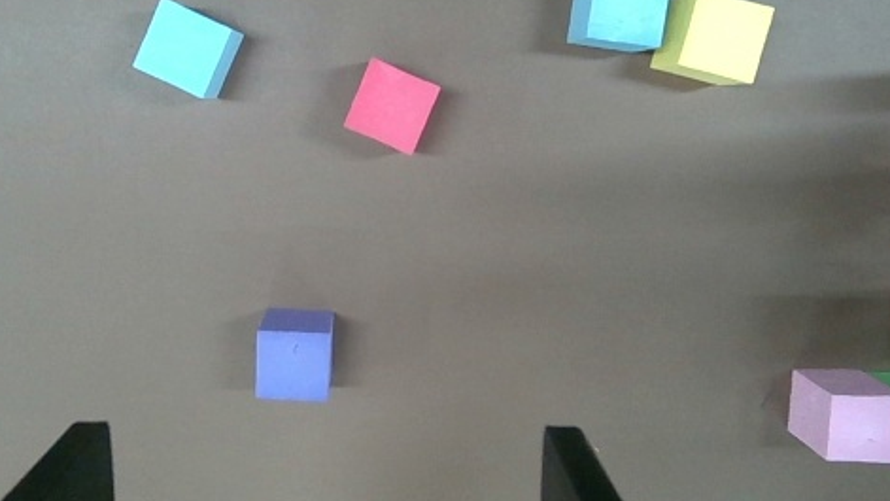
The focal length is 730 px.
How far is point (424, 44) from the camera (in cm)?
62.9
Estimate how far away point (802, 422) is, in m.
0.648
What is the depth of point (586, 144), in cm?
64.0
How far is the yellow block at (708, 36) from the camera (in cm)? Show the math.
Actual span: about 7.4 cm
Edges: (667, 25), (762, 51)
Span in pixels = sqrt((762 - 667)^2 + (51 - 25)^2) = 98 px
Depth = focal length * actual span / span in pixels = 730 * 7.4 / 98 = 55.1 cm
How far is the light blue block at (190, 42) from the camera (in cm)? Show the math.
Actual span: about 5.7 cm
Edges: (172, 84), (202, 16)
Span in pixels = sqrt((202 - 172)^2 + (84 - 16)^2) = 74 px
Depth = focal length * actual span / span in pixels = 730 * 5.7 / 74 = 56.2 cm
